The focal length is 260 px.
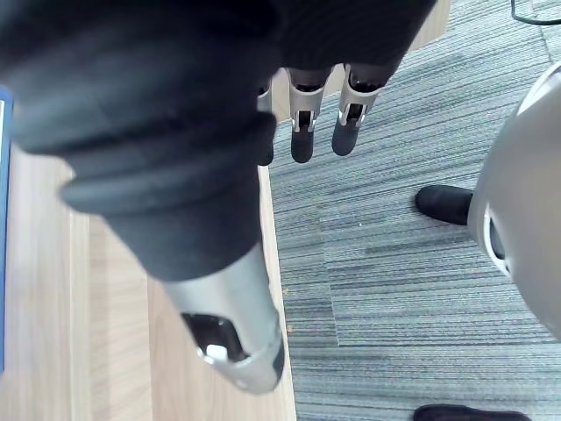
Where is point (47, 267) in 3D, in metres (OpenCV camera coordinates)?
(-0.213, 0.044, 0.251)

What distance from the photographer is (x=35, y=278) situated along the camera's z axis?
0.256 metres

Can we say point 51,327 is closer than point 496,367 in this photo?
Yes

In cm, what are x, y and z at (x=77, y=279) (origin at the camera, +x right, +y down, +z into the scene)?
(-17.8, 5.4, 24.2)

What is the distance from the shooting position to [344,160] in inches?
24.09

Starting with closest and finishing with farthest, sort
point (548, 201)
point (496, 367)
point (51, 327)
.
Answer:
point (548, 201) → point (51, 327) → point (496, 367)

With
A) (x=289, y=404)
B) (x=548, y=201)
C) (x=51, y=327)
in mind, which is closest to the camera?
(x=548, y=201)

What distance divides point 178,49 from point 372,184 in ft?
1.937

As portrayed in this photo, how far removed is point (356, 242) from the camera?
1.908 ft

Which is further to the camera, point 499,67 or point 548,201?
point 499,67

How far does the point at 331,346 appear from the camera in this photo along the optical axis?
0.579 meters

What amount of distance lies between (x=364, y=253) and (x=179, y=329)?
464 mm

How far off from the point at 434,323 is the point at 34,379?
598 mm

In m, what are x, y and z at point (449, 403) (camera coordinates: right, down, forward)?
(0.327, 0.338, 0.485)

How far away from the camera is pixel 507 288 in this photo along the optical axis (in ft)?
1.540

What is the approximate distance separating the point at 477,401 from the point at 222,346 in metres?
0.632

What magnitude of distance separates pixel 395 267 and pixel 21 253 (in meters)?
0.584

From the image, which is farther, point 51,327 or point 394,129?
point 394,129

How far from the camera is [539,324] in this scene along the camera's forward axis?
445mm

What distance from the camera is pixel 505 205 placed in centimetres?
18.9

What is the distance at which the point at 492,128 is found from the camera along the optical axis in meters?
0.503

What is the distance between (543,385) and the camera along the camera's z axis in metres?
0.433

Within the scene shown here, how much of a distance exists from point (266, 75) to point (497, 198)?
0.220 meters
